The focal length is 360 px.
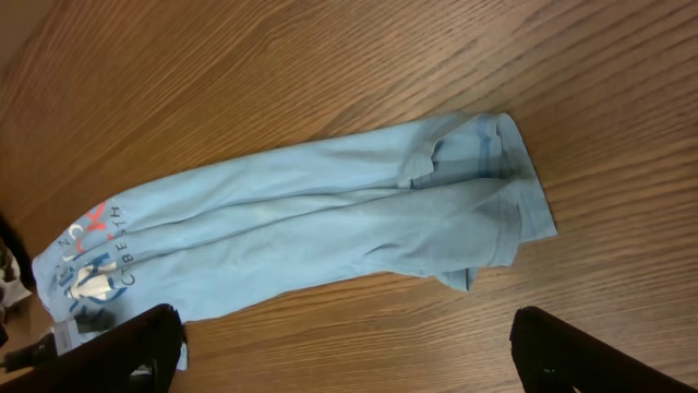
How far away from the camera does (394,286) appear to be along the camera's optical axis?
335 mm

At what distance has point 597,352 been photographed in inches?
2.61

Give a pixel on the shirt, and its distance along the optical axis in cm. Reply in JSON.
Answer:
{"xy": [307, 219], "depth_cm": 34.8}

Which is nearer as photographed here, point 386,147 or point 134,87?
point 386,147

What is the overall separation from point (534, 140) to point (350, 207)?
0.526 feet

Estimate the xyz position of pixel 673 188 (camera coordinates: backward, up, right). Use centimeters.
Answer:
(-23.6, 0.4, 22.1)

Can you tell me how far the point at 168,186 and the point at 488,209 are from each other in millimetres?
342

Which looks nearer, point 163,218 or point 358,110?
point 358,110

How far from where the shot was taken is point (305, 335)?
1.286 ft

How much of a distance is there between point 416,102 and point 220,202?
0.758ft

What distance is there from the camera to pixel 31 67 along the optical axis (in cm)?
43.8

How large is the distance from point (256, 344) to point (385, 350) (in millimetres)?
163

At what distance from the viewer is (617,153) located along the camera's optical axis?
0.24 meters

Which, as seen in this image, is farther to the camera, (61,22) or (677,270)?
(61,22)

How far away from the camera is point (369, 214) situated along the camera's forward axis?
323 mm

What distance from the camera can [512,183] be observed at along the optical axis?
0.893 feet

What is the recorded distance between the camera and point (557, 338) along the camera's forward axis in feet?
0.25

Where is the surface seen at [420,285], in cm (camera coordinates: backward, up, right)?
(-32.5, -8.3, 6.8)
